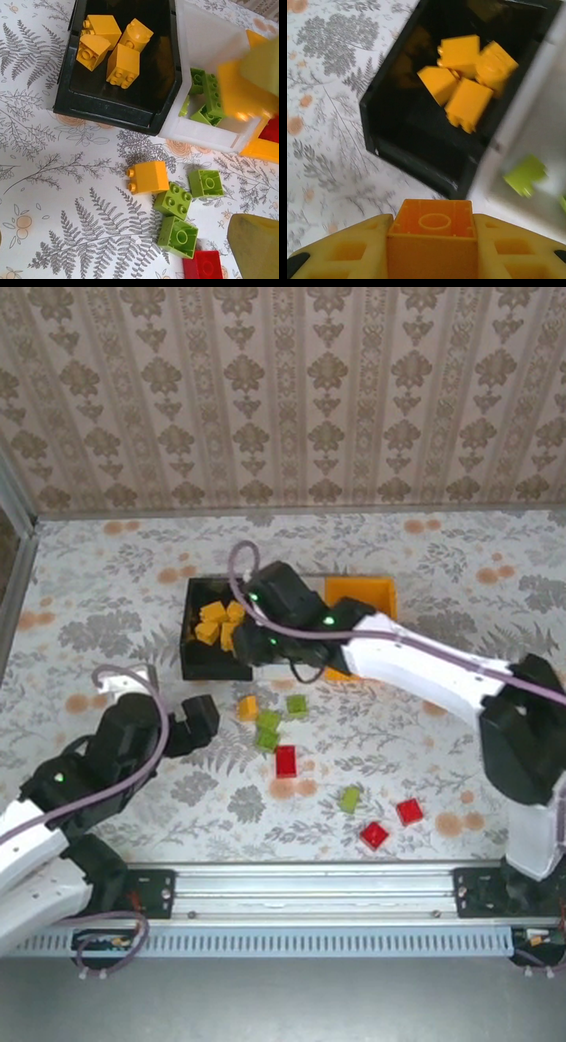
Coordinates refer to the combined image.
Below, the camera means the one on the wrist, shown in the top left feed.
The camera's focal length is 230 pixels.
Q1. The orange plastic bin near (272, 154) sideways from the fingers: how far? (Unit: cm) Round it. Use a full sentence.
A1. The lateral offset of the orange plastic bin near (272, 154) from the gripper fingertips is 22 cm right.

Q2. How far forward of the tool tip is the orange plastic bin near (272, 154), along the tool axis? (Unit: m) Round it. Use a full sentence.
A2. Along the gripper's pointing direction, the orange plastic bin near (272, 154) lies ahead of the fingertips by 0.20 m.

